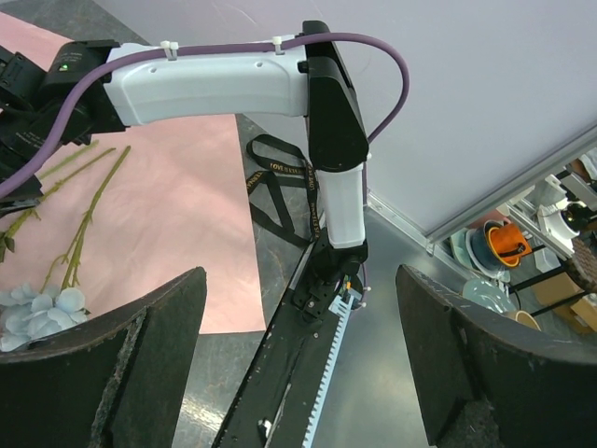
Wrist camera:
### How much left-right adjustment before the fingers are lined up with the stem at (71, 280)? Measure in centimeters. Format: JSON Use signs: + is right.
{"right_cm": -30.4}

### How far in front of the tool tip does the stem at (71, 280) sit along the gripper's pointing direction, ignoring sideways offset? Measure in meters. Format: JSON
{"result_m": 0.168}

